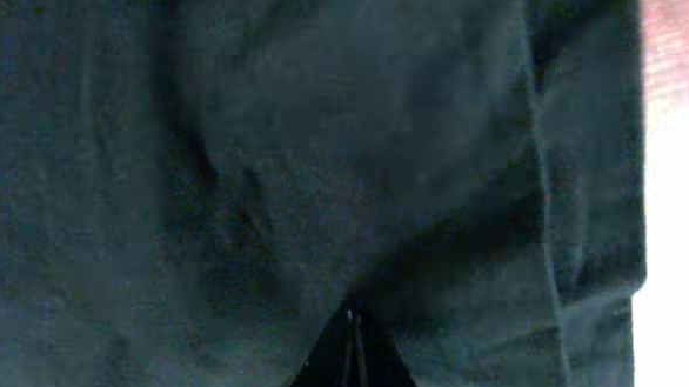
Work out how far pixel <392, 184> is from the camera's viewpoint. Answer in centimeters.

9.1 cm

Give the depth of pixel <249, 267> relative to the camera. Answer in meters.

0.104 m

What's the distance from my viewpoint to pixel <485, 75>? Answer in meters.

0.080 m

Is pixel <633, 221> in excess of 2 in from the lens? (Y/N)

Y

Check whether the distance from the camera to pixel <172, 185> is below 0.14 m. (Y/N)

Y

